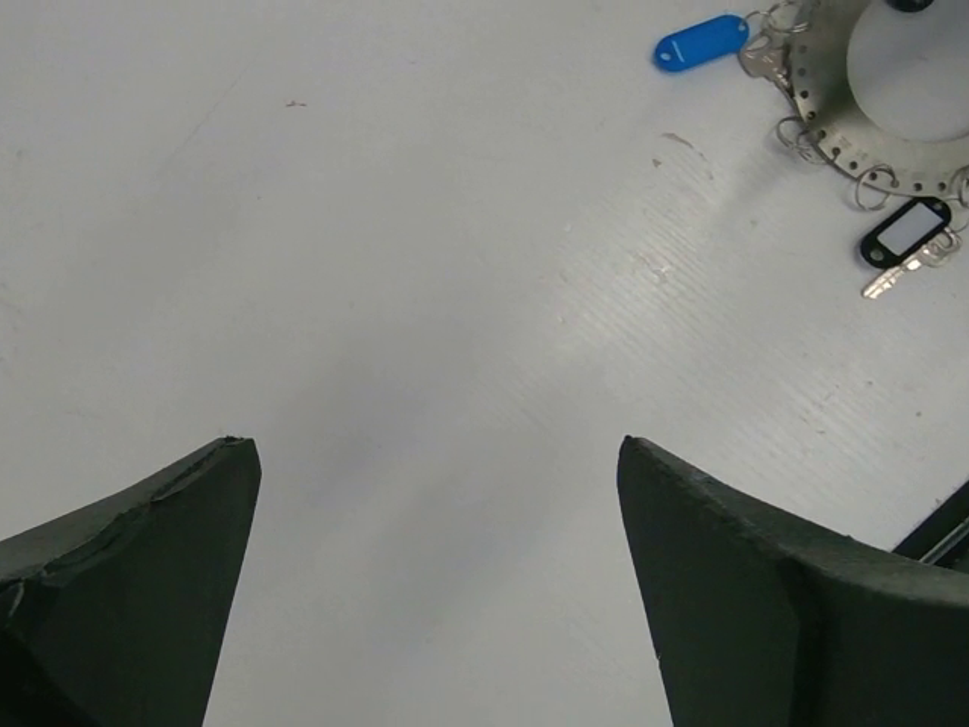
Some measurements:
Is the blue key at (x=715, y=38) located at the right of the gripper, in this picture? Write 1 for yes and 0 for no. 1
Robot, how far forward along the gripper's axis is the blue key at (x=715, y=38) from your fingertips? 26.0 centimeters
